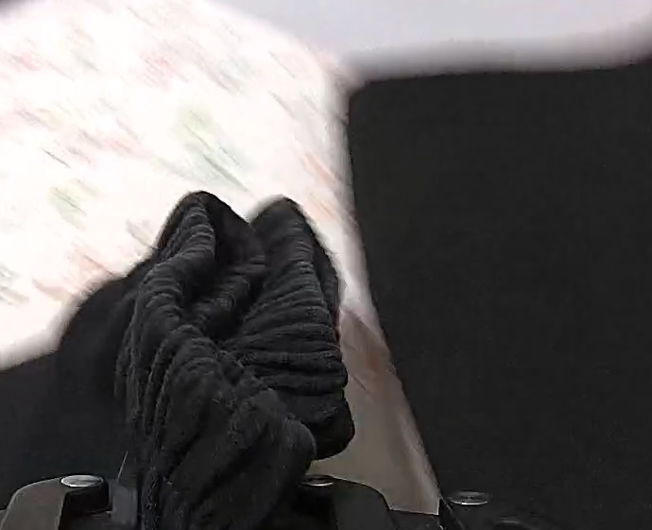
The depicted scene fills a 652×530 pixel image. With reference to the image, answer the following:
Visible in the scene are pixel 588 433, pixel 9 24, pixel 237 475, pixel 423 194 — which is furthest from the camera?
pixel 9 24

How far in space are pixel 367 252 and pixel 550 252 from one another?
0.066 meters

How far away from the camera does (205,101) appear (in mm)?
378

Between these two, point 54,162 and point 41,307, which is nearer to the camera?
point 41,307

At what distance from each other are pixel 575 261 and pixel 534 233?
1.9 cm

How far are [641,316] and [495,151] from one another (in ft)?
0.306

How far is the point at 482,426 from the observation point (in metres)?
0.194

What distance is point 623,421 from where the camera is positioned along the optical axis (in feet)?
0.599

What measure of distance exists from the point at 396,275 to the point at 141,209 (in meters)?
0.132

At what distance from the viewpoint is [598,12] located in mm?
411

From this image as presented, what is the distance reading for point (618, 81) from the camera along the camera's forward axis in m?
0.285

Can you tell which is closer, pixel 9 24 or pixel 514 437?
pixel 514 437

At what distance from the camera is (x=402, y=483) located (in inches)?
7.60

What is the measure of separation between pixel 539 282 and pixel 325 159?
0.132 m

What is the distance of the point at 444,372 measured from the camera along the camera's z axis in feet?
0.688

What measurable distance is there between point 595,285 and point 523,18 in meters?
0.259

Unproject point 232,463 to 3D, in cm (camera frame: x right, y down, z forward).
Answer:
(-1.3, 2.8, 9.4)

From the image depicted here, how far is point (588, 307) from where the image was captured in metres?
0.212

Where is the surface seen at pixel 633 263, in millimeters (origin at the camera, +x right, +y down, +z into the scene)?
(105, -1, 220)

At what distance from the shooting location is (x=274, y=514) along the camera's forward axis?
93 millimetres

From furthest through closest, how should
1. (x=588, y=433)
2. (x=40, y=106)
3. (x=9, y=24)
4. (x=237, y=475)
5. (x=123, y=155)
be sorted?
1. (x=9, y=24)
2. (x=40, y=106)
3. (x=123, y=155)
4. (x=588, y=433)
5. (x=237, y=475)

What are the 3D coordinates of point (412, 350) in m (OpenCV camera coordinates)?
(0.028, 0.027, 0.218)

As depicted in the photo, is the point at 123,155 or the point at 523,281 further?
the point at 123,155
